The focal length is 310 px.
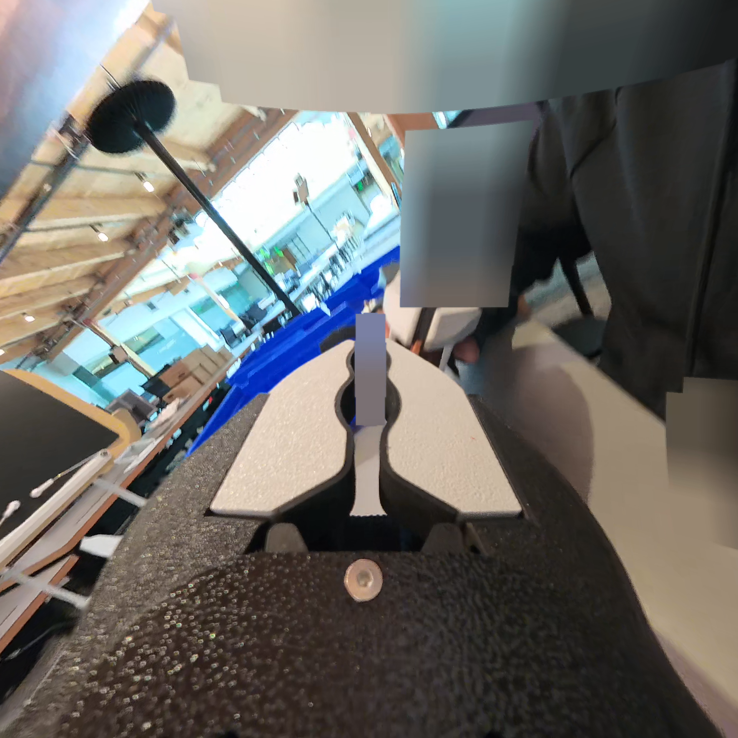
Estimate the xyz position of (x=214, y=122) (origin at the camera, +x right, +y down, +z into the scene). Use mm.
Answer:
(-2302, -3684, 4619)

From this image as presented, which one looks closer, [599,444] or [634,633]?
[634,633]

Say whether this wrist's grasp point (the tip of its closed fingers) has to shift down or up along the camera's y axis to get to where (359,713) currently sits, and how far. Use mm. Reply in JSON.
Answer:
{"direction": "down", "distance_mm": 52}

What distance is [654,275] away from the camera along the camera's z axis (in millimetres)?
236

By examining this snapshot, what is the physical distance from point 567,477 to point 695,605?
78 mm

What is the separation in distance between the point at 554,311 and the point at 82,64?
2808mm

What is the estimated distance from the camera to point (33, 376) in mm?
543

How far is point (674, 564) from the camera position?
0.475 ft

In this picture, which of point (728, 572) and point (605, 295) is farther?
point (605, 295)

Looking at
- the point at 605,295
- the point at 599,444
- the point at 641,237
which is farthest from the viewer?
the point at 605,295

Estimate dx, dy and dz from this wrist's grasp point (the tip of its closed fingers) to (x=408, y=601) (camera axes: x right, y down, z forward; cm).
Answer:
(0.7, 4.6, -9.6)

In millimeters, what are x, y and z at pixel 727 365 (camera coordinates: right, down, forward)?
(215, -2, 186)

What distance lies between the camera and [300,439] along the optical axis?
79 mm

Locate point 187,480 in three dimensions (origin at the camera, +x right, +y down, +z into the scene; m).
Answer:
(-0.040, 0.025, 0.068)

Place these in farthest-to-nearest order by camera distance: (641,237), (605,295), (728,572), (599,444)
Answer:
(605,295), (641,237), (599,444), (728,572)

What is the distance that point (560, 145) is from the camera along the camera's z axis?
30.4 centimetres

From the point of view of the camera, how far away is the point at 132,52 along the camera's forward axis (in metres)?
2.817

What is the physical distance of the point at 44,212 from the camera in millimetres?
3773

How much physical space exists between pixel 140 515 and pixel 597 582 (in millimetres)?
86

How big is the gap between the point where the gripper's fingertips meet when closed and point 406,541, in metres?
0.161

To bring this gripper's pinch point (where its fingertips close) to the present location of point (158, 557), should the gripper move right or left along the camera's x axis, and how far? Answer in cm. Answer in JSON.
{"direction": "left", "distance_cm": 3.7}

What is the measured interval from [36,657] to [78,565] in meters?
0.436

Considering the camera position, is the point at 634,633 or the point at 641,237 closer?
the point at 634,633

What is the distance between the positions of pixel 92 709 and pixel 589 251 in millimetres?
488

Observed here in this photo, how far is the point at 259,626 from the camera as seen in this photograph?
0.144 feet

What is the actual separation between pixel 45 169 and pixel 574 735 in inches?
210.88

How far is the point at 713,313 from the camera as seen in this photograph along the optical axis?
0.194m
